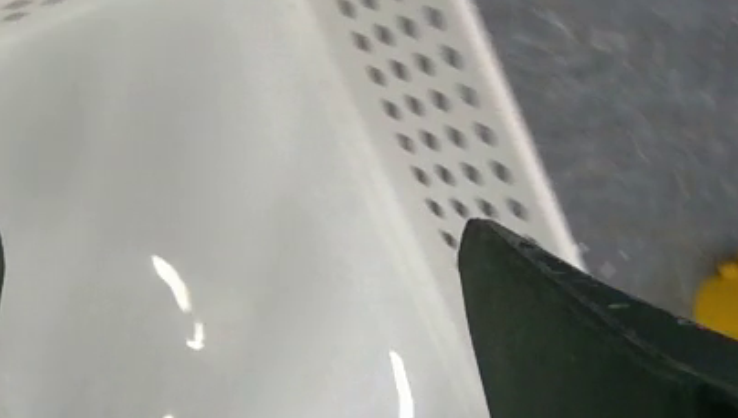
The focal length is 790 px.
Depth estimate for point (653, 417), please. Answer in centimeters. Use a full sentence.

The distance from the camera to point (653, 417) comes out to 8.9 centimeters.

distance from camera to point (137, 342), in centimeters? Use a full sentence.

The distance from the camera to point (137, 342) comes out to 29.3 centimeters.

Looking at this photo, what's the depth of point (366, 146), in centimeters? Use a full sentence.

Relative to the camera, point (366, 146) sits at a depth of 33.8 centimeters.

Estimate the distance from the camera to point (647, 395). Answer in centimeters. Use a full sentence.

The distance between the lens and point (647, 395) is 9.0 centimeters.

